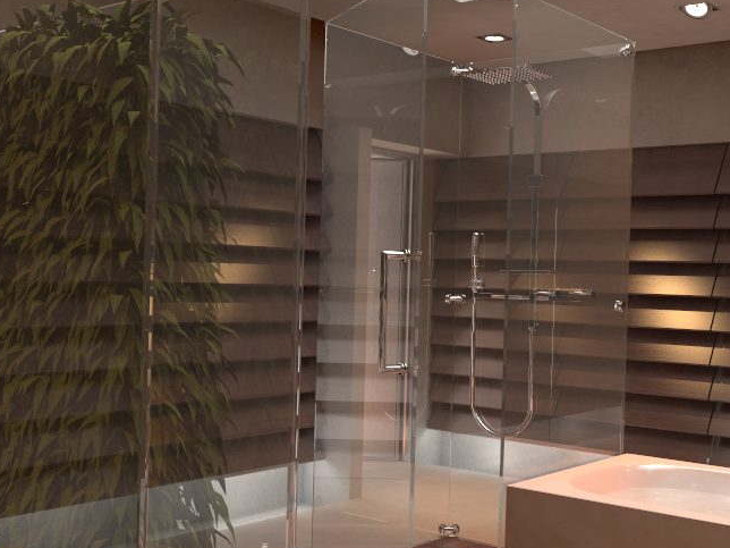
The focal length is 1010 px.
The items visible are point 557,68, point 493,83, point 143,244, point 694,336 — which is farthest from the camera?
point 694,336

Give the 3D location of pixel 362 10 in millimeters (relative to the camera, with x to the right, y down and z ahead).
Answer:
(-9, -955, 3673)

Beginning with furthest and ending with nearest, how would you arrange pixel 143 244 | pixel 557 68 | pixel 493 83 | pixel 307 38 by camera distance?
pixel 493 83, pixel 557 68, pixel 307 38, pixel 143 244

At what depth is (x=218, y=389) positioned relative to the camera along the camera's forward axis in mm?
1803

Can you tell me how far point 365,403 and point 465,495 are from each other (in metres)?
1.29

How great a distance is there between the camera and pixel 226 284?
181cm

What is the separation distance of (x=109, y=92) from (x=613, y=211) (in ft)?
8.66

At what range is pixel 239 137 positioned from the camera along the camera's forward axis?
6.00ft

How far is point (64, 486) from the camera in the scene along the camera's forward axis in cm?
185

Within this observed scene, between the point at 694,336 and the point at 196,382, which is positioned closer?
the point at 196,382

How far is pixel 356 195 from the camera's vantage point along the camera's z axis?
3677 mm

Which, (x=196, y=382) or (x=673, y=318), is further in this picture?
(x=673, y=318)

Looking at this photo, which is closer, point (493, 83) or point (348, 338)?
point (348, 338)

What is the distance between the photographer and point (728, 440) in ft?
17.7

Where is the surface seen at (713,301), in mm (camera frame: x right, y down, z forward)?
(1941, 151, 5476)

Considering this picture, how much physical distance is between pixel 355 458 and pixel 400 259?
79 cm

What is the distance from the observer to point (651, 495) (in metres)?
3.68

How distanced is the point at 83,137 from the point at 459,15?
343 centimetres

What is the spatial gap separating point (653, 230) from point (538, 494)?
2821 millimetres

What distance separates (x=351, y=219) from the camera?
371 centimetres

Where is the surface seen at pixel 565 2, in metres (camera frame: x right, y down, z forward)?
(0.93, -1.26, 4.64)

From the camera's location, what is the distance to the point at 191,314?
175 centimetres

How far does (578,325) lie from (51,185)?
2383 mm
